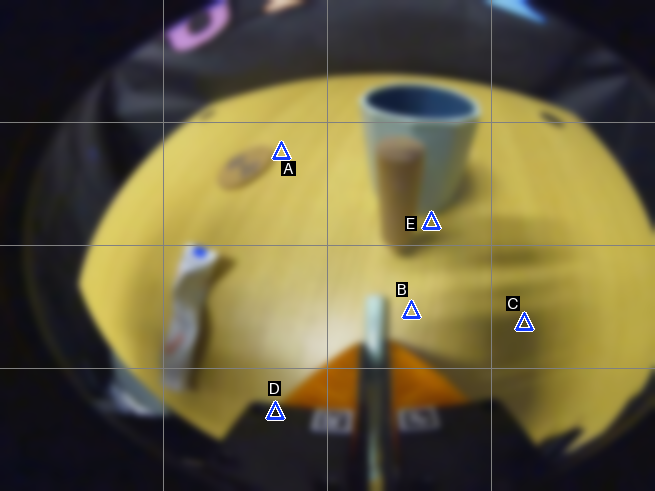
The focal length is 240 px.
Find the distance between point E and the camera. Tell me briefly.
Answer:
About 0.175 metres from the camera.
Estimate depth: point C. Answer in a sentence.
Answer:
The camera is 0.114 metres from point C.
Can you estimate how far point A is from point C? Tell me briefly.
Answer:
Approximately 0.333 metres.
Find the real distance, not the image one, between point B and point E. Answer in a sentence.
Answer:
They're about 0.085 metres apart.
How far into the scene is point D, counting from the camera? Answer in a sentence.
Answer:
Its depth is about 0.065 metres.
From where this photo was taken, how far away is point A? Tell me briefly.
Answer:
0.277 metres.
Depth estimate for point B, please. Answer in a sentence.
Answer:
It's roughly 0.146 metres from the lens.
